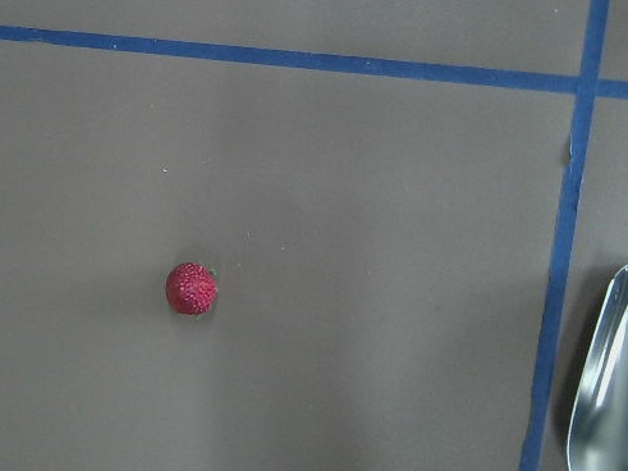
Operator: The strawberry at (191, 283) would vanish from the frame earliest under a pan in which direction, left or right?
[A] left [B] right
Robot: [B]
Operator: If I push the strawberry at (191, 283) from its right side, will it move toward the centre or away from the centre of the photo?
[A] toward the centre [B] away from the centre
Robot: [B]
